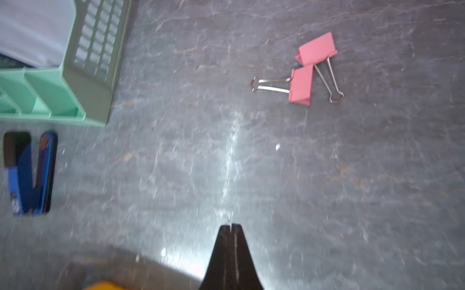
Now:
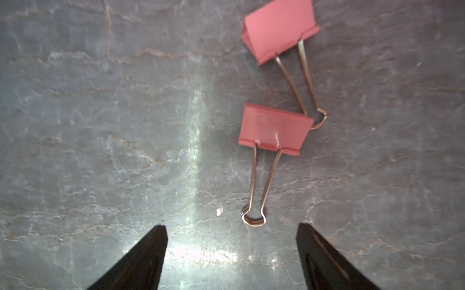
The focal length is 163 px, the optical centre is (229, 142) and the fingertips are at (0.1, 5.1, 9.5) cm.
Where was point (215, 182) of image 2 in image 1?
[276, 130]
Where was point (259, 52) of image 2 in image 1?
[305, 63]
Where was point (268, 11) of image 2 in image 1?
[311, 45]
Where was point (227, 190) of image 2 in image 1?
[283, 135]
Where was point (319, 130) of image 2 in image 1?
[340, 103]
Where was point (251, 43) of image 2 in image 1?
[301, 59]
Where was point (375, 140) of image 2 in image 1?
[377, 110]
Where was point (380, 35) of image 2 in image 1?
[375, 55]
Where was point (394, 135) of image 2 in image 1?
[389, 108]
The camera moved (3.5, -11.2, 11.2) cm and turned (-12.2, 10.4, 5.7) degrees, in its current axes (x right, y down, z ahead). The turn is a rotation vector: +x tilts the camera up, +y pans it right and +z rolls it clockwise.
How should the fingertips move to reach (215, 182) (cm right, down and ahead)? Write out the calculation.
Match in image 1: (276, 130)
Lens distortion: small
Without the rotation = (276, 130) rotated by (12.2, -10.4, -5.7) degrees = (243, 92)
Disparity in y = 92 - 182 = -90 px
Pixels from centre = 92 - 142 = -50 px
Depth = (focal length × move down - pixels from centre × move ahead) / disparity = (163 × (-11.2) - (-50) × 11.2) / (-90) = (-1825.6 - (-560)) / (-90) = -1265.6 / (-90) = 14.1 cm
Right of the camera ≈ -1.2 cm
Down from the camera ≈ 3.2 cm
Offset = (right, down, depth) - fingertips = (-1.2, 3.2, 14.1) - (0.1, 5.1, 9.5) = (-1.3, -1.9, 4.6) cm
Between the fingers? no
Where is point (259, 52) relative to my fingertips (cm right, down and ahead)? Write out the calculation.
Match in image 1: (305, 63)
Lens distortion: small, but non-square pixels can throw off triangulation
Depth by eye ≈ 12.4 cm
Right of the camera ≈ 2.3 cm
Down from the camera ≈ -6.4 cm
Offset = (right, down, depth) - fingertips = (2.3, -6.4, 12.4) - (0.1, 5.1, 9.5) = (2.2, -11.5, 2.9) cm
Between the fingers? no
